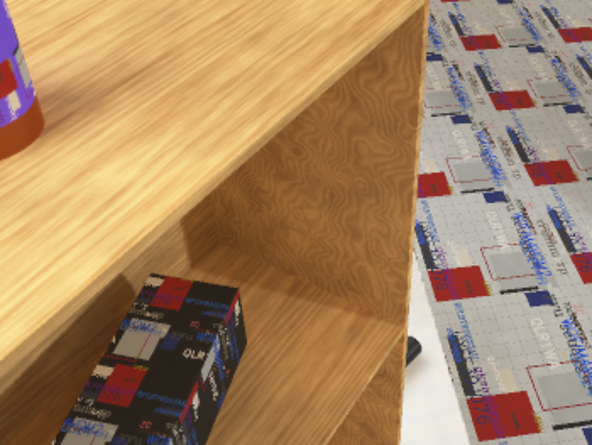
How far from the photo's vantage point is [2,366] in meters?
0.251

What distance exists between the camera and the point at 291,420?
568mm

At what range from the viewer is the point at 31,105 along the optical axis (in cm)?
32.7

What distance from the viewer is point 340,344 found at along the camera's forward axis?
0.615 meters

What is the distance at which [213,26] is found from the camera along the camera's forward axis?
0.399 m

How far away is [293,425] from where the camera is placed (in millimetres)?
565

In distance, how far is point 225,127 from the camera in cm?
33.3

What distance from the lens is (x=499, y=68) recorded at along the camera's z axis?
265.9 cm
